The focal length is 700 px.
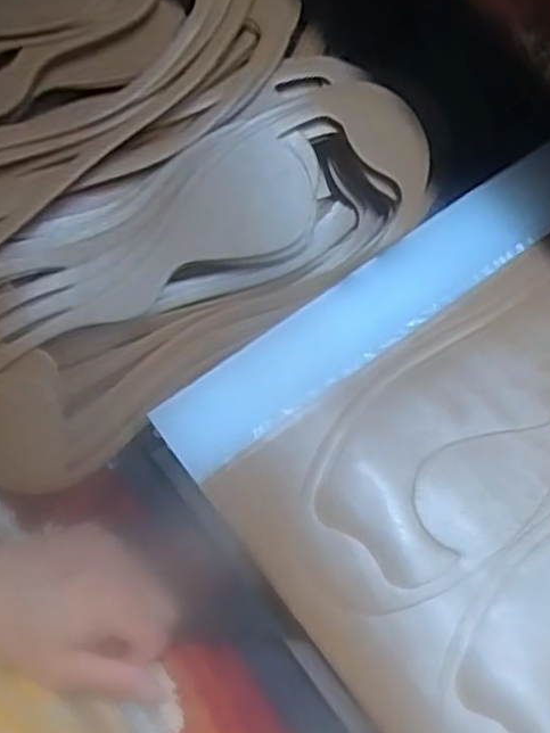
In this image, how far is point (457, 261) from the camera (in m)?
0.39

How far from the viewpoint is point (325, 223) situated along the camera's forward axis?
444 millimetres

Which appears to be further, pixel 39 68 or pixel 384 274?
pixel 39 68

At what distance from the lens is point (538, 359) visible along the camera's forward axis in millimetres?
360

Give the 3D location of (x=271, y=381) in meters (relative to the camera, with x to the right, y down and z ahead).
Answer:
(0.000, 0.011, 0.364)

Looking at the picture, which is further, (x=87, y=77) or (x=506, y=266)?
(x=87, y=77)

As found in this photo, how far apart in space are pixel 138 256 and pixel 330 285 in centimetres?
10.6

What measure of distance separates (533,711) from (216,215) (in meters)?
0.30

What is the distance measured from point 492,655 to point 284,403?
0.16 m

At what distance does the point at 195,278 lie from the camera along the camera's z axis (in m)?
0.42

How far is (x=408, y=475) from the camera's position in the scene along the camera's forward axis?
1.112ft

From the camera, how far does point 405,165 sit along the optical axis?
1.354ft

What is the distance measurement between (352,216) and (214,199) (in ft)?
0.28

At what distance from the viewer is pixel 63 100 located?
45.0 cm

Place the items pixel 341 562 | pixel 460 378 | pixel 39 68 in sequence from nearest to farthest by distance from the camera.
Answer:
pixel 341 562 < pixel 460 378 < pixel 39 68

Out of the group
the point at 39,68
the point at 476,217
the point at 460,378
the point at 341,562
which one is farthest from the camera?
the point at 39,68

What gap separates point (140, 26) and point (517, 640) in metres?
0.39

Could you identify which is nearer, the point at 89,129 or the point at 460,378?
the point at 460,378

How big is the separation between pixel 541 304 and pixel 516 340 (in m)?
0.03

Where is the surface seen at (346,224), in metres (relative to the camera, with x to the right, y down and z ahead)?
(0.046, -0.081, 0.442)

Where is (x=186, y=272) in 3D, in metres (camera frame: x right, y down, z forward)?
(-0.048, -0.048, 0.416)

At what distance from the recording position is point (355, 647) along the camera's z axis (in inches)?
12.37

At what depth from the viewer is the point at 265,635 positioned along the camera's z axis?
347mm
